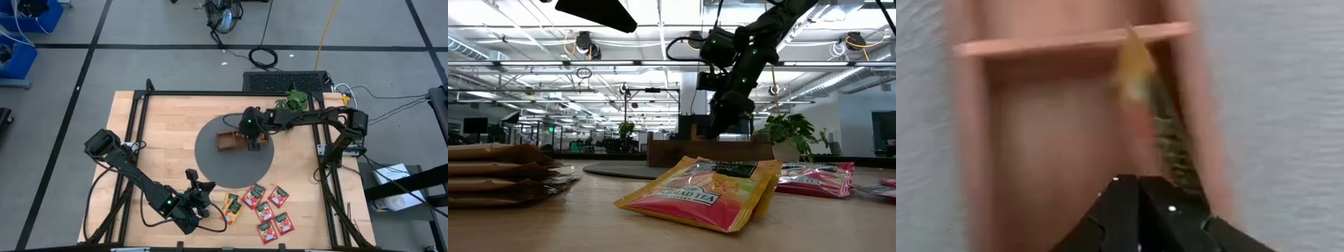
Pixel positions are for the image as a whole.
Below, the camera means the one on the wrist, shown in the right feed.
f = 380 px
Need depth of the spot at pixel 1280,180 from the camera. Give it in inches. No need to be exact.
I'd estimate 7 inches.

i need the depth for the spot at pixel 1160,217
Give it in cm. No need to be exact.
8 centimeters.

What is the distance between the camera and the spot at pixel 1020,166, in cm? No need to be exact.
14 centimeters or so.

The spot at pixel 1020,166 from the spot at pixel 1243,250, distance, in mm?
Straight line: 92 millimeters.

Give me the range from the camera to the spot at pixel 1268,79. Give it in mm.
Approximately 183 millimeters.

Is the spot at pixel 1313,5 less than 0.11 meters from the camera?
No.

